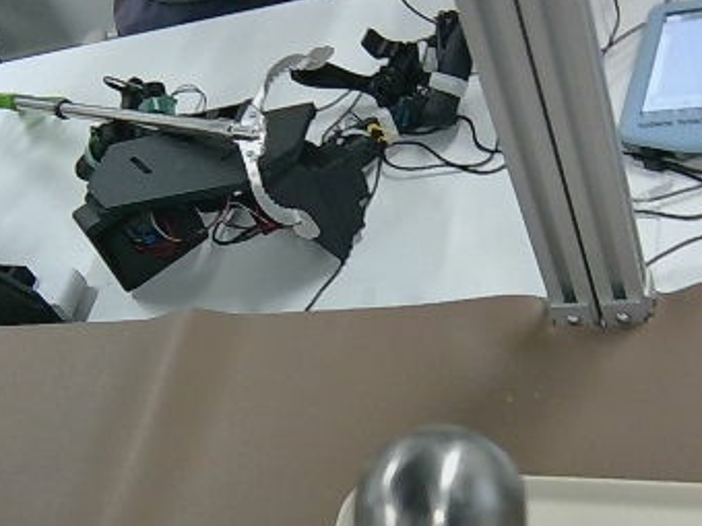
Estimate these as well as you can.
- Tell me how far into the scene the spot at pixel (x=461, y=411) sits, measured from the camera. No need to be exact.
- Approximately 25 inches.
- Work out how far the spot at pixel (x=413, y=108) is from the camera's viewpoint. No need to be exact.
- About 41 inches from the camera.
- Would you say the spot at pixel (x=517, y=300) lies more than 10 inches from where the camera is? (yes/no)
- Yes.
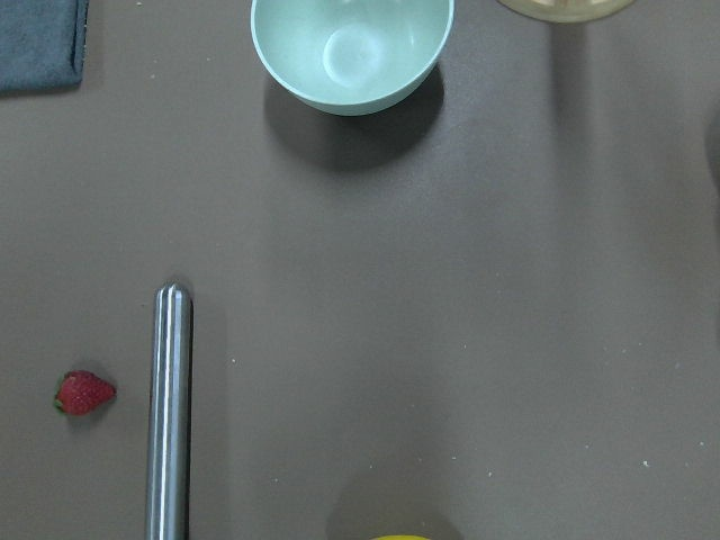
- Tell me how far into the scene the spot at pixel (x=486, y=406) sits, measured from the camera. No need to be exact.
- Approximately 14 inches.
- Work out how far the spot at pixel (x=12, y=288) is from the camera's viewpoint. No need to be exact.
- About 16 inches from the camera.
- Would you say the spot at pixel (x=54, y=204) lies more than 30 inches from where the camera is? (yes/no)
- No.
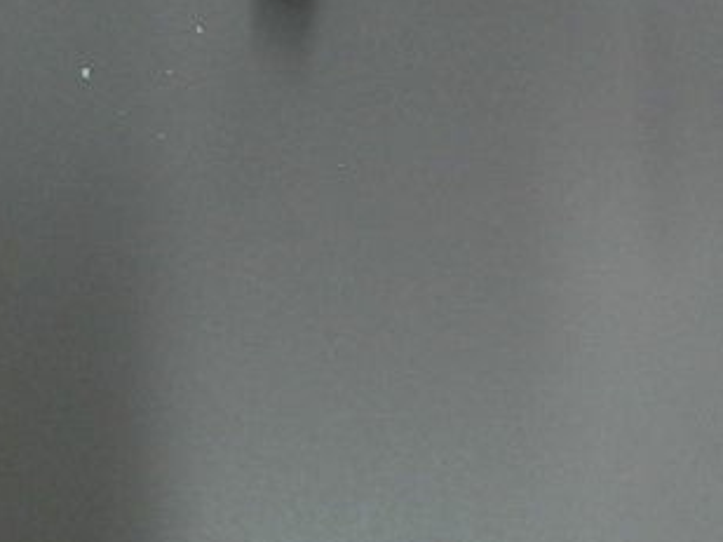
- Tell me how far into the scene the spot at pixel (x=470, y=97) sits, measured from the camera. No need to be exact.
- Approximately 14 inches.
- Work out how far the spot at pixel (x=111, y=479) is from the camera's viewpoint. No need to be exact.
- About 14 inches from the camera.
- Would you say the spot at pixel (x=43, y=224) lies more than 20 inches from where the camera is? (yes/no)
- No.
